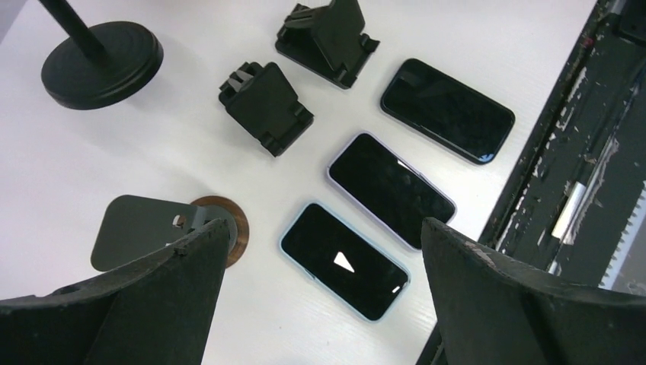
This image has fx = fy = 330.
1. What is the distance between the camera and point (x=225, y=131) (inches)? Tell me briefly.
16.6 inches from the camera.
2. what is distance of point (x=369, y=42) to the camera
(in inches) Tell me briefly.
About 15.9 inches from the camera.
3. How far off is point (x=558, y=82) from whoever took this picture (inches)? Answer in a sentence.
The depth is 15.5 inches.
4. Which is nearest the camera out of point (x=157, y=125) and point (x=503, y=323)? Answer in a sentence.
Point (x=503, y=323) is nearer the lens.
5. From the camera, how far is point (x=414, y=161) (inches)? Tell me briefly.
Estimated at 15.7 inches.
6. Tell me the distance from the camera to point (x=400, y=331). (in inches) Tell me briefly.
14.9 inches from the camera.
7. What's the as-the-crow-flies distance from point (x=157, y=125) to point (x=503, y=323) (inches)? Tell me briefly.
18.0 inches or so.
